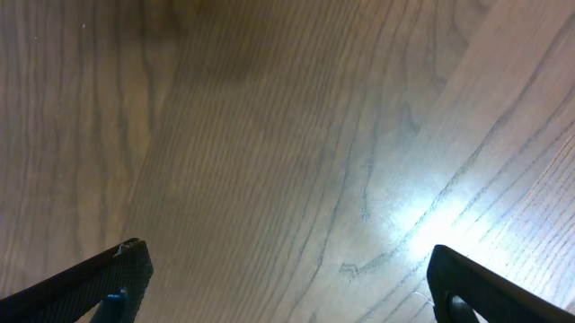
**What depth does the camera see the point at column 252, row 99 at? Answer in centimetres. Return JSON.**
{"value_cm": 21.2}

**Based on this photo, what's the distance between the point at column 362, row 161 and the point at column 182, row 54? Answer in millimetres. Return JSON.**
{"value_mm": 153}

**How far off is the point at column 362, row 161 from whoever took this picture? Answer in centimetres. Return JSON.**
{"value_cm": 21.9}

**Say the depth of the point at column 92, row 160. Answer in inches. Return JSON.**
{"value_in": 9.1}

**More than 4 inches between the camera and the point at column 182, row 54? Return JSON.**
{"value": true}

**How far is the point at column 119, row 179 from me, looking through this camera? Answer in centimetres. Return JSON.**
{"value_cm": 23.4}

